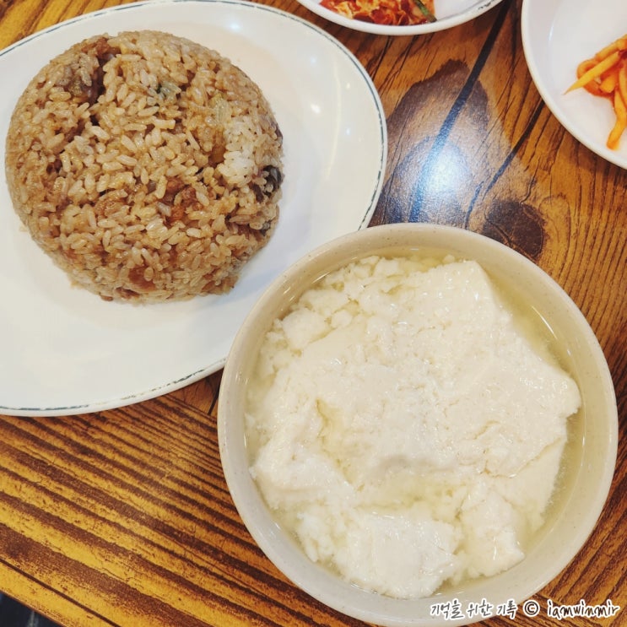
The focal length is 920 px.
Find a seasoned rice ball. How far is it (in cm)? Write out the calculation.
Position in the image: (145, 167)
Edge pixels: (29, 86), (262, 245)
Apparent size = sqrt((262 - 29)^2 + (245 - 86)^2) = 282 px
Actual size: about 11.2 cm
Depth = focal length * actual size / apparent size = 920 * 11.2 / 282 = 36.5 cm
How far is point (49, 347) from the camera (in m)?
0.387
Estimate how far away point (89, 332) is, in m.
0.389
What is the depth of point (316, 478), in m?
0.316
